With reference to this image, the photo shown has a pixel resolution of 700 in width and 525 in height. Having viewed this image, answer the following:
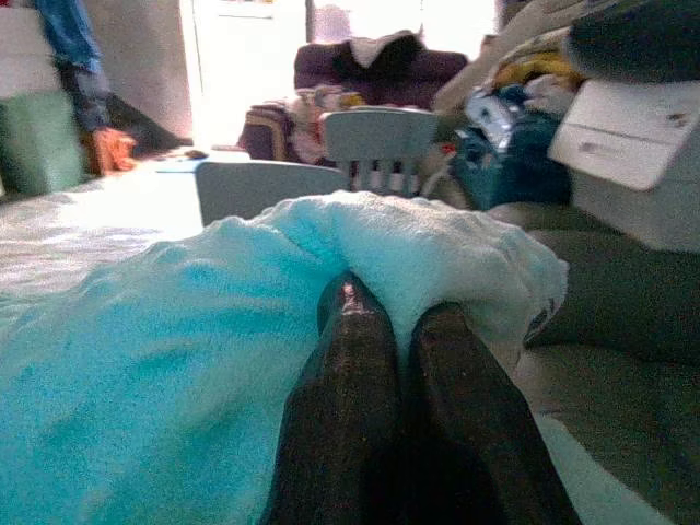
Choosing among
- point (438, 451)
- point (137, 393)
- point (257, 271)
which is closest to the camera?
point (438, 451)

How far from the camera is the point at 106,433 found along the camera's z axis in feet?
0.258

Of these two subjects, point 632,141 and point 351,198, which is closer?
point 351,198

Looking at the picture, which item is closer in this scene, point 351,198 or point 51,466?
point 51,466

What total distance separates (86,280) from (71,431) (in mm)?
55

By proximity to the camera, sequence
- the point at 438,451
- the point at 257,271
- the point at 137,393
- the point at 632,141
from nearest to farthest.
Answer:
the point at 438,451, the point at 137,393, the point at 257,271, the point at 632,141

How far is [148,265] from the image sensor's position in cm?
11.4

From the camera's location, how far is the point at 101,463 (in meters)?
0.076

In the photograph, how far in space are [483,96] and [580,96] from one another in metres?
0.440

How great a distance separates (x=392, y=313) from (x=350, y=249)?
24 millimetres

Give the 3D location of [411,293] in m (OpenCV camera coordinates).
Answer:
(0.011, 0.006, 0.080)

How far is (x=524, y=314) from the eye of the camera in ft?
0.331

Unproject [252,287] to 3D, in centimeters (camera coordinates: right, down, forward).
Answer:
(-2.4, 0.7, 10.4)

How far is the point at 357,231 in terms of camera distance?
0.100 meters

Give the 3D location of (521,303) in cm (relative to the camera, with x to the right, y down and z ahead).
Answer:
(3.8, 1.0, 9.9)

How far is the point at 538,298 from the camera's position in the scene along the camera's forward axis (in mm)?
123

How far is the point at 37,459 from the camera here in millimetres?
77

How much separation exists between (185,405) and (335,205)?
5.8cm

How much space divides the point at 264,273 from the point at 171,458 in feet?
0.146

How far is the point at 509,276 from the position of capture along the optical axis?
9.7cm

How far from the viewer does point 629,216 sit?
0.831 m

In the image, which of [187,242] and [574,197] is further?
[574,197]
